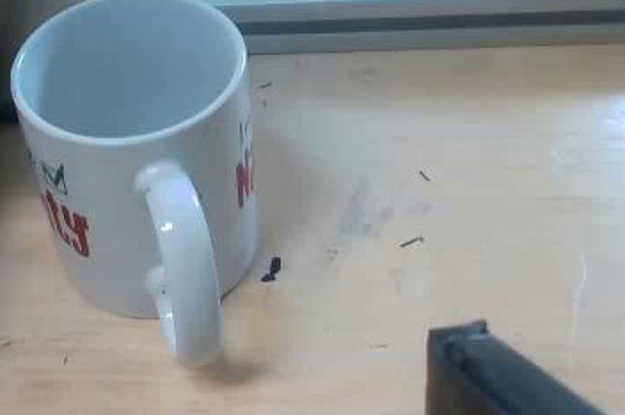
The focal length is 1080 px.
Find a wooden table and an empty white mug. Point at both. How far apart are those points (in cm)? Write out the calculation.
Wooden table: at (458, 185), depth: about 44.2 cm
Empty white mug: at (121, 167), depth: about 34.8 cm
Offset in the image plane: about 13.4 cm
Depth offset = 44.2 - 34.8 = 9.4 cm
Straight-line distance = sqrt(offset in the image plane^2 + depth offset^2) = sqrt(13.4^2 + 9.4^2) = 16.4 cm
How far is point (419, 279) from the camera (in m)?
0.410
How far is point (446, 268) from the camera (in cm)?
41.2
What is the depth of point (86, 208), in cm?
36.8
